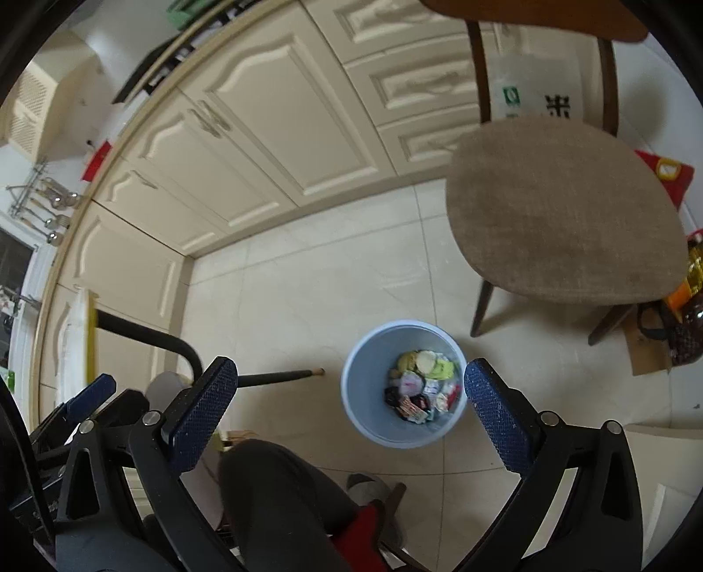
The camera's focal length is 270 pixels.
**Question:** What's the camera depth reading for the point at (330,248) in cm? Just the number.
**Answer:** 103.2

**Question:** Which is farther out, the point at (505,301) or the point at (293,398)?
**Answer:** point at (293,398)

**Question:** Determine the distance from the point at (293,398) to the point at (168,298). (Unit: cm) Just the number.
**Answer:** 91.2

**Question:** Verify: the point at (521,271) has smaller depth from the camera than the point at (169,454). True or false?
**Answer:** false

